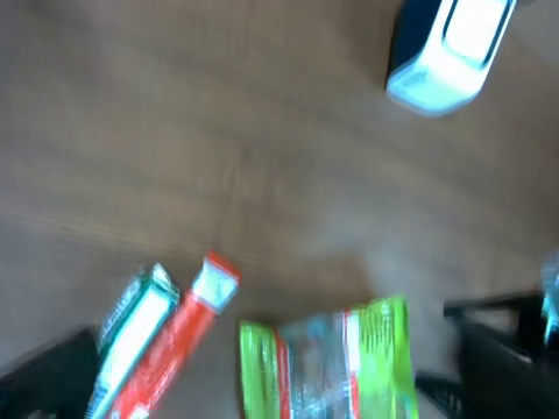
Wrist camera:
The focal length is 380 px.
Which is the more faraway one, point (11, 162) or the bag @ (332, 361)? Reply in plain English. Between point (11, 162) and the bag @ (332, 361), the one lying at greater depth is the bag @ (332, 361).
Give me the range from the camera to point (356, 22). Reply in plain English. Point (356, 22) lies at roughly 14.8 in from the camera.
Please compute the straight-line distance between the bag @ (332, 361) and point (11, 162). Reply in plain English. The actual distance between the bag @ (332, 361) and point (11, 162) is close to 11.5 in.
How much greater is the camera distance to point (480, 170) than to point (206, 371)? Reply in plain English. Taking point (206, 371) as the reference, point (480, 170) is farther away by 7.1 in.
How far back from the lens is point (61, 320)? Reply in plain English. Along the camera's viewing axis, point (61, 320) is 9.5 in out.
